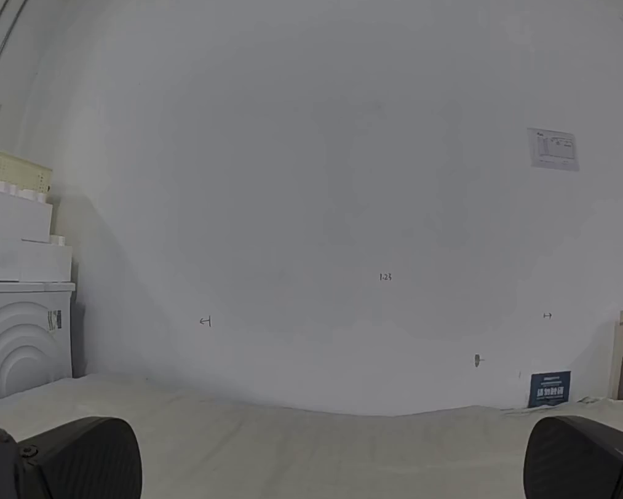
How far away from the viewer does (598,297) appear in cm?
103.6

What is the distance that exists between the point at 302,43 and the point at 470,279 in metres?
1.156

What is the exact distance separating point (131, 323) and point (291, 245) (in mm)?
749

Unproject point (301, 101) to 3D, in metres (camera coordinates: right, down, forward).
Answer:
(-0.043, -0.575, 1.282)

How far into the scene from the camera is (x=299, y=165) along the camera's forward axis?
1259 mm

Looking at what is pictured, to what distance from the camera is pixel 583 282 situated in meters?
1.054

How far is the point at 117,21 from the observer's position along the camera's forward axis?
1.504 meters

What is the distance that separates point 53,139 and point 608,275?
2.689 meters

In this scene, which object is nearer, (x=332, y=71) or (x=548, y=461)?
(x=548, y=461)

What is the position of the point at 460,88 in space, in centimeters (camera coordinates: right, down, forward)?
(58.1, -63.5, 119.5)

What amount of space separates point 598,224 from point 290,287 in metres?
1.230

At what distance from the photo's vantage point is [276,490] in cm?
58.9

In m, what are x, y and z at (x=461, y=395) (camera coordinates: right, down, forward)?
(0.524, 0.521, 1.088)

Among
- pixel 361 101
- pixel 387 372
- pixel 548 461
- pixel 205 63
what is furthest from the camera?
pixel 205 63

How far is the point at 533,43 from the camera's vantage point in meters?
1.162

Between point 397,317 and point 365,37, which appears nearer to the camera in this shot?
point 397,317

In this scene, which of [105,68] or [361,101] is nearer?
[361,101]

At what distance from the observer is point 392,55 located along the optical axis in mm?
1247

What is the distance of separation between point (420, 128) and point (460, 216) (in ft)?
1.175

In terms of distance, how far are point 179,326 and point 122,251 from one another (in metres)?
0.412

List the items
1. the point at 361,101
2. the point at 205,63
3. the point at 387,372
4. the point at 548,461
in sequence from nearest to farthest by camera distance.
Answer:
the point at 548,461 → the point at 387,372 → the point at 361,101 → the point at 205,63

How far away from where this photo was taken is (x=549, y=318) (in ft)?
3.497

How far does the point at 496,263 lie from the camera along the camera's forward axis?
1.119 metres
